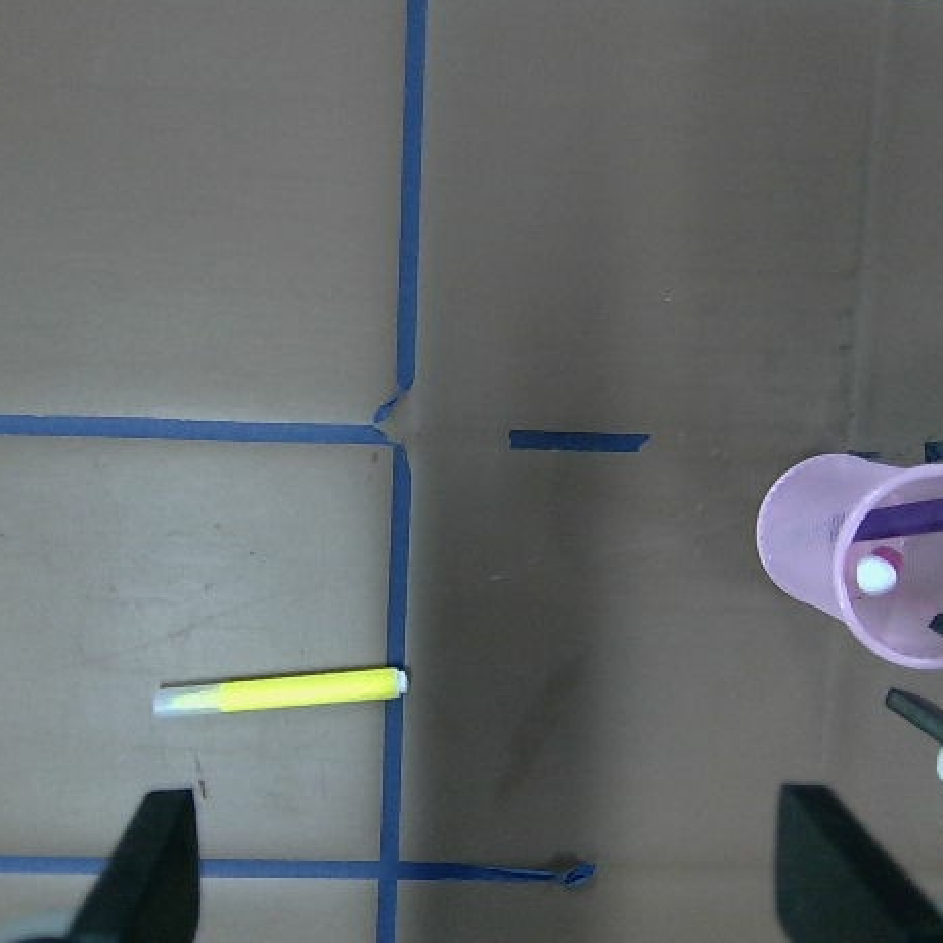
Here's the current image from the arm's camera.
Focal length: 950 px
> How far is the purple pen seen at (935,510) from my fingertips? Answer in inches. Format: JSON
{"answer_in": 13}
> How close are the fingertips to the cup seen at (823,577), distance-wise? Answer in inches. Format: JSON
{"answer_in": 12}
